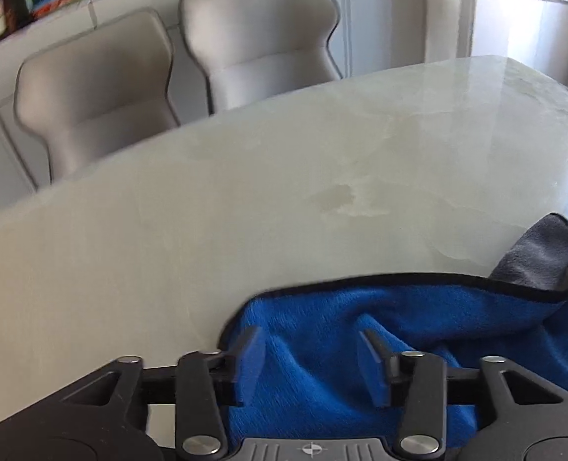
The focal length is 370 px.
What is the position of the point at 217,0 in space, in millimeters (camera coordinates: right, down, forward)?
(-191, -629, 870)

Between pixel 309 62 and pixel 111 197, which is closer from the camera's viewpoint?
pixel 111 197

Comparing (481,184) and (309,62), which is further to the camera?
(309,62)

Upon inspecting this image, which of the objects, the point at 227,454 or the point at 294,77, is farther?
the point at 294,77

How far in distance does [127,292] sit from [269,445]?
0.902 feet

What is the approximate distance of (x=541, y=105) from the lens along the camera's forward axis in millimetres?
456

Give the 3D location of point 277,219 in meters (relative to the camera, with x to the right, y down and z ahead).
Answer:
(-0.006, -0.010, 0.338)

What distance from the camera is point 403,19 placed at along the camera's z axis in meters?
1.269

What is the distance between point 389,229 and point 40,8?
128.2cm

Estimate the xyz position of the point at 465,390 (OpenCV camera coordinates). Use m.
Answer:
(0.047, 0.042, 0.083)

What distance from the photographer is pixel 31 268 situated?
34.0 centimetres

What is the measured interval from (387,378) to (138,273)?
0.273 metres

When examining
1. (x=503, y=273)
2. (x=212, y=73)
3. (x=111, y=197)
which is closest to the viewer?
(x=503, y=273)

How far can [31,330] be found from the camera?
281 millimetres

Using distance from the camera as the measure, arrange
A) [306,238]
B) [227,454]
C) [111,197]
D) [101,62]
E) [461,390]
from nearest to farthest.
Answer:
[227,454]
[461,390]
[306,238]
[111,197]
[101,62]

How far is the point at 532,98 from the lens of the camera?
1.557ft

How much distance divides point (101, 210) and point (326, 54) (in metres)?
0.890

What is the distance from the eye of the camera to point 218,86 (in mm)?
975

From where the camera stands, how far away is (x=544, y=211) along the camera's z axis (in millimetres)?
302

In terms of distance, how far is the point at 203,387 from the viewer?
7.9 centimetres

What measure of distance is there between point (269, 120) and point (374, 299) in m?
0.306

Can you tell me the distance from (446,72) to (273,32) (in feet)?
1.950

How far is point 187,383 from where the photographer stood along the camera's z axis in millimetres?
81
